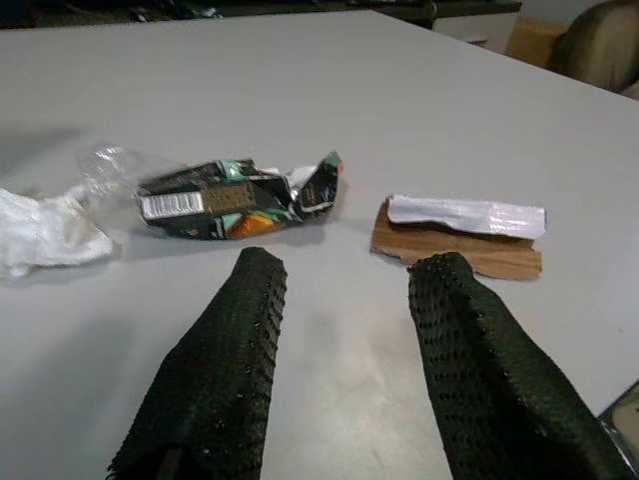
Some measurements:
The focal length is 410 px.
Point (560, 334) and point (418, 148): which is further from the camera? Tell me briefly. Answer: It's point (418, 148).
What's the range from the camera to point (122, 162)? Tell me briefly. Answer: It's roughly 0.252 m from the lens.
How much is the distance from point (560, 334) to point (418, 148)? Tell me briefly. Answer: ~0.186 m
